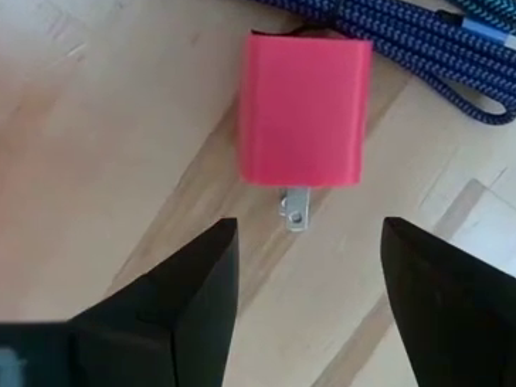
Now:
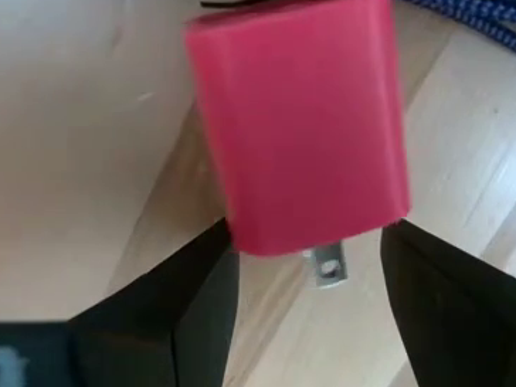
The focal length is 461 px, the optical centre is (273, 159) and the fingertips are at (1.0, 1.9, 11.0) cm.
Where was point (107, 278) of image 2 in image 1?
[153, 215]
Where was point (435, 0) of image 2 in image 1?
[397, 55]
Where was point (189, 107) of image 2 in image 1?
[230, 95]
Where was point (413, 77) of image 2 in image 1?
[380, 105]
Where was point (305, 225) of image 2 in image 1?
[287, 171]
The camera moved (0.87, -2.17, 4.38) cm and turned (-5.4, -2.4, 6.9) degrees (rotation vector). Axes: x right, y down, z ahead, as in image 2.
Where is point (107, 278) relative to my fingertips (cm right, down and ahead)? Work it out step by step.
Same point in image 1: (153, 215)
Lens distortion: small
Corrected for the turn = (153, 215) rotated by (5.4, 2.4, -6.9) degrees = (179, 184)
Parallax in y = 184 − 278 = -94 px
Pixels from centre = 184 − 159 = 25 px
Depth = (focal length × move down − pixels from centre × move ahead) / parallax = (461 × (-2.17) − 25 × 4.38) / (-94) = (-1000.37 − 109.5) / (-94) = -1109.87 / (-94) = 11.8 cm
Right of the camera = (x − centre x) × depth / focal length = (107 − 273) × 11.8 / 461 = -4.2 cm
Down from the camera = (y − centre y) × depth / focal length = (278 − 159) × 11.8 / 461 = 3.0 cm
Offset = (right, down, depth) − fingertips = (-4.2, 3.0, 11.8) − (1.0, 1.9, 11.0) = (-5.2, 1.1, 0.8) cm
Would closing now pinch that exact spot? no
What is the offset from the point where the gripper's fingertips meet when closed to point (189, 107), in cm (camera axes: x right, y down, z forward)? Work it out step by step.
Same point in image 1: (230, 95)
Lens distortion: small
Corrected for the turn = (230, 95) rotated by (5.4, 2.4, -6.9) degrees = (239, 55)
Parallax in y = 55 − 107 = -52 px
Pixels from centre = 55 − 159 = -104 px
Depth = (focal length × move down − pixels from centre × move ahead) / parallax = (461 × (-2.17) − (-104) × 4.38) / (-52) = (-1000.37 − (-455.52)) / (-52) = -544.85 / (-52) = 10.5 cm
Right of the camera = (x − centre x) × depth / focal length = (189 − 273) × 10.5 / 461 = -1.9 cm
Down from the camera = (y − centre y) × depth / focal length = (107 − 159) × 10.5 / 461 = -1.2 cm
Offset = (right, down, depth) − fingertips = (-1.9, -1.2, 10.5) − (1.0, 1.9, 11.0) = (-2.9, -3.1, -0.5) cm
Would closing now pinch that exact spot? no
